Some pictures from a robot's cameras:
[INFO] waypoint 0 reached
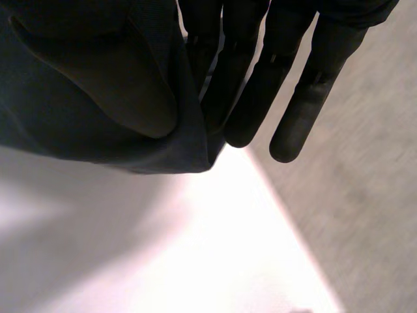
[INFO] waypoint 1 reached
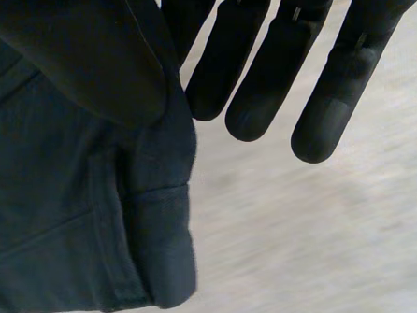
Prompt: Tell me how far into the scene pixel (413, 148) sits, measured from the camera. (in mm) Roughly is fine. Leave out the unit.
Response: 589

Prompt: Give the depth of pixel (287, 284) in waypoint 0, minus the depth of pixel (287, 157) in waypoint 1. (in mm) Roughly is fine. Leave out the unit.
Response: -121

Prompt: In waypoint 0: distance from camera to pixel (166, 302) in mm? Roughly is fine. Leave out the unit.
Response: 248

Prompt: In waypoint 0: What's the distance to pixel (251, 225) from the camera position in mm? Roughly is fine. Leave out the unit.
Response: 468

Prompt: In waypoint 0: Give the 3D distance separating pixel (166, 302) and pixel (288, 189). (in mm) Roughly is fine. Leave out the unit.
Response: 426

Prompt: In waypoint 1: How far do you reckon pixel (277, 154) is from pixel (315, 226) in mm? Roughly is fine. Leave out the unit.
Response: 122

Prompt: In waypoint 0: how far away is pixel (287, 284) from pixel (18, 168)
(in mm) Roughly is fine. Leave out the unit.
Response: 445

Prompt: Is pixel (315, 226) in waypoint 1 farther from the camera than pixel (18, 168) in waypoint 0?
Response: yep

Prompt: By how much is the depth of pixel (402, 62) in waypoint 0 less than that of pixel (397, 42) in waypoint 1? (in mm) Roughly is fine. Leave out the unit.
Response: 142

